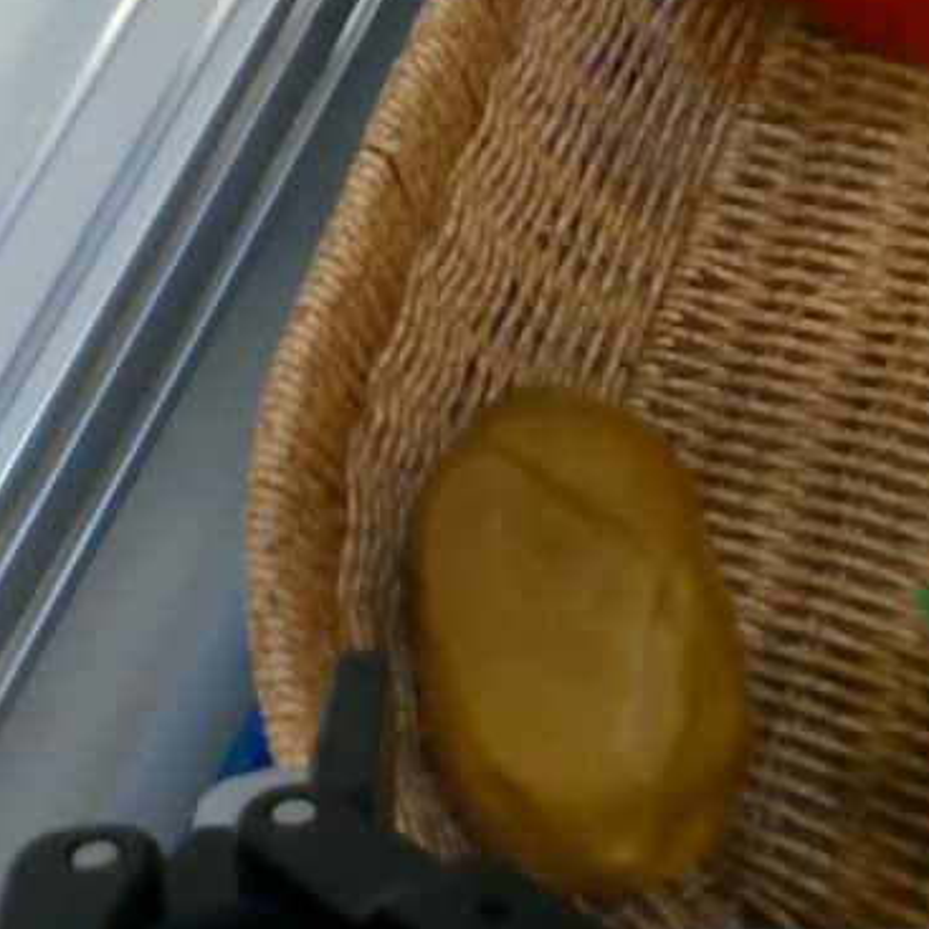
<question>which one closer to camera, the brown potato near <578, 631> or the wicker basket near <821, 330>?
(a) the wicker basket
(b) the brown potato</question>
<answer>b</answer>
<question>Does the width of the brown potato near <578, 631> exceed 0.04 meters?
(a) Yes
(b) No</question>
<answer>a</answer>
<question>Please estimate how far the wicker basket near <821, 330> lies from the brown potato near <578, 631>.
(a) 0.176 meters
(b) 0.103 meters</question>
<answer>b</answer>
